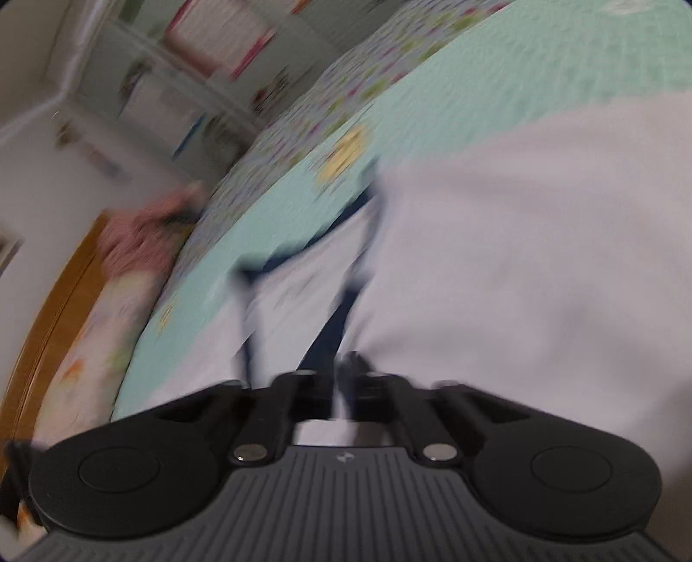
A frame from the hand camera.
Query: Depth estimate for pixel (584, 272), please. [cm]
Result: roughly 10.4 centimeters
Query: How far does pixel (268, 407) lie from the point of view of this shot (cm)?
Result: roughly 7.9 centimeters
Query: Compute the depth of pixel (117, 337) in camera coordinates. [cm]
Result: roughly 90.1 centimeters
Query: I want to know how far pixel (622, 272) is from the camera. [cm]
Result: roughly 9.0 centimeters
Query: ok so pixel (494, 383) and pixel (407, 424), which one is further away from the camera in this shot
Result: pixel (494, 383)
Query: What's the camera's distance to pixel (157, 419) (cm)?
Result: roughly 6.7 centimeters
